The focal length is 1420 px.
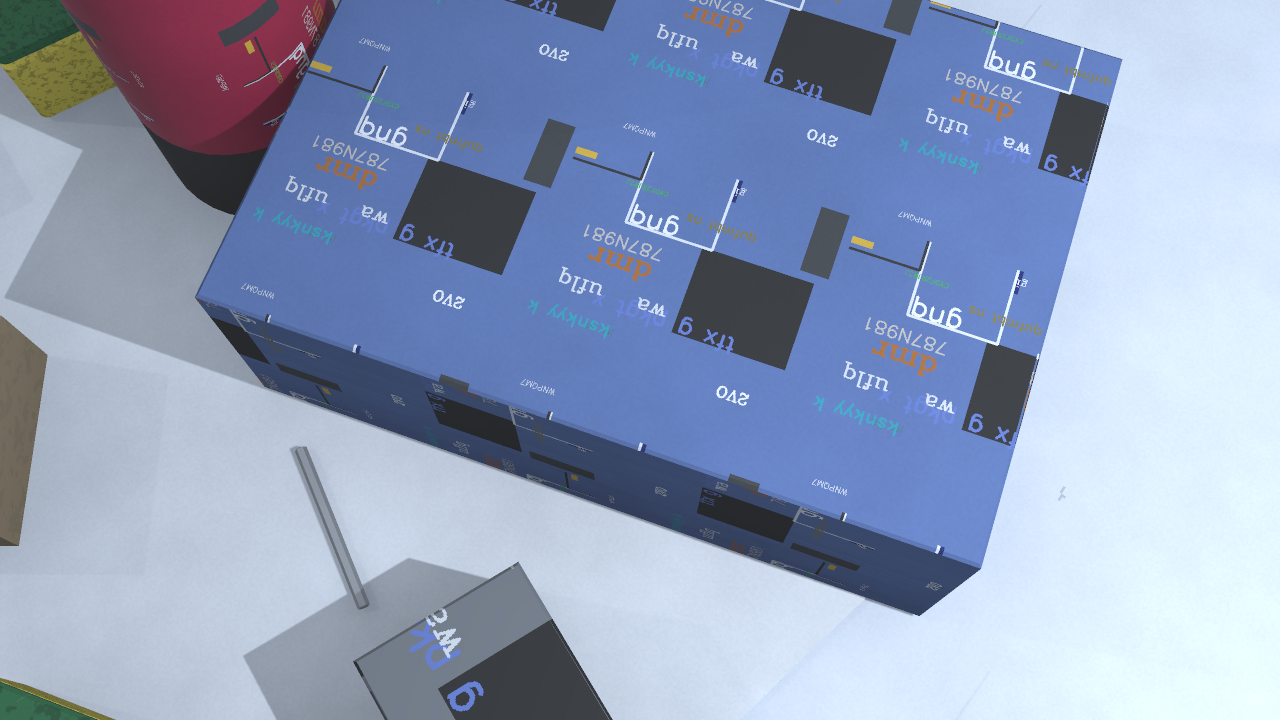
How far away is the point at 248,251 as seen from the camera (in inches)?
13.10

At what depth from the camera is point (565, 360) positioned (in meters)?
0.325

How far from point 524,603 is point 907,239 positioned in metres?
0.125

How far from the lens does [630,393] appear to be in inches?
12.70

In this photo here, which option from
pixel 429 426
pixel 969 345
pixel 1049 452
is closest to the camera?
pixel 969 345

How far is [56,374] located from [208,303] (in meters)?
0.092

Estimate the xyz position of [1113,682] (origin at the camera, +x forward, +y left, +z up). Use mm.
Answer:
(374, -124, -85)

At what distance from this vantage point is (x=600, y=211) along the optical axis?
0.337 metres

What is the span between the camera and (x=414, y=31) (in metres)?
0.352

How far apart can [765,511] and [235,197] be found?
178 millimetres

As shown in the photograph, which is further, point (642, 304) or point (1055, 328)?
point (1055, 328)

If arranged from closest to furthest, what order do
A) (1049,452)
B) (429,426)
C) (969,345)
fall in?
(969,345)
(429,426)
(1049,452)

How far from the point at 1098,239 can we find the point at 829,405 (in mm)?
137

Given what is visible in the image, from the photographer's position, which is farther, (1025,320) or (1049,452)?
(1049,452)

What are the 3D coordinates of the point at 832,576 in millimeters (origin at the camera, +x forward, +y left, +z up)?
(368, -50, -56)

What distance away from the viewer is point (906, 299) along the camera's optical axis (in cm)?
33.1

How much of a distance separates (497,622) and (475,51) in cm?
13.9

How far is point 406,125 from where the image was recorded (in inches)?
13.54

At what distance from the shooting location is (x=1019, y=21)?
438 mm

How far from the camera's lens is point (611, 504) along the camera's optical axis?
0.380 m

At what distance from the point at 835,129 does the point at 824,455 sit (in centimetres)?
8.2

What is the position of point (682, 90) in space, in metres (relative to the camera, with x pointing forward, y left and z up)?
(0.348, -0.010, 0.066)

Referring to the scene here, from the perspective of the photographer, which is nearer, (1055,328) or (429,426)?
(429,426)
